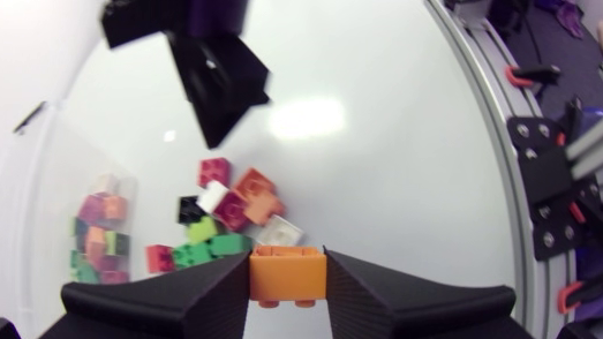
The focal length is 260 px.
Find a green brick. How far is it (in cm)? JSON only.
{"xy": [231, 243], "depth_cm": 24.2}
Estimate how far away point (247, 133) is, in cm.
31.4
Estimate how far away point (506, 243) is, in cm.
20.7
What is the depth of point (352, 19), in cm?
34.3
